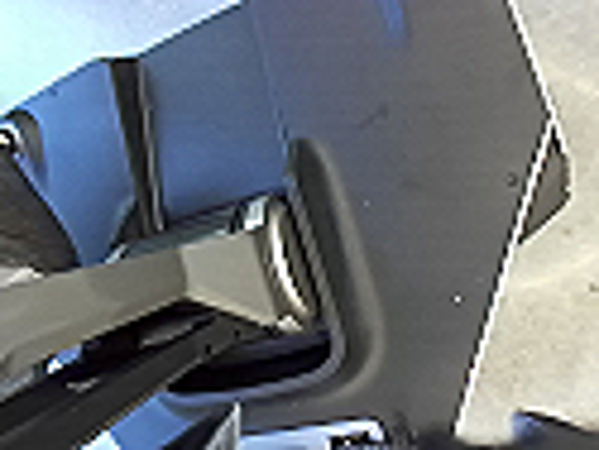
### How far does the grey-beige jointed bar near (117, 294) lie from the point of view of this shot?
216 mm

### Give an estimate of the distance between the silvery round fitting near (289, 270) and the grey-beige jointed bar near (117, 294).
156 mm

### Distance of the silvery round fitting near (289, 270) from the lens?
349 mm

### the camera and the spot at pixel (45, 414) less than 100 mm apart? Answer yes or no.
no

### Checking: how far is the spot at pixel (342, 351) from my camera right now?
372 mm

